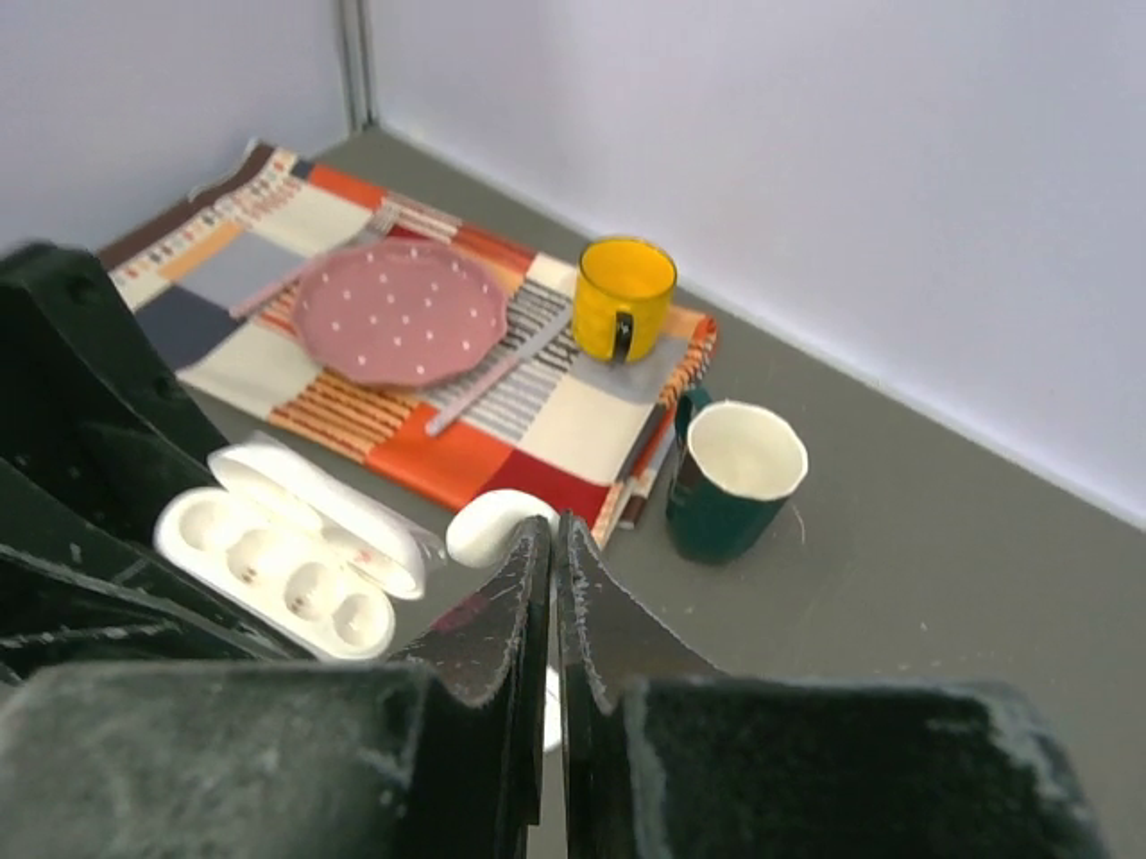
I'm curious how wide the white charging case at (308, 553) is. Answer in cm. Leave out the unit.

3.9

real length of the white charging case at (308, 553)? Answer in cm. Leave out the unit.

5.9

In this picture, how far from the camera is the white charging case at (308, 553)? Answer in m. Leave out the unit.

0.189

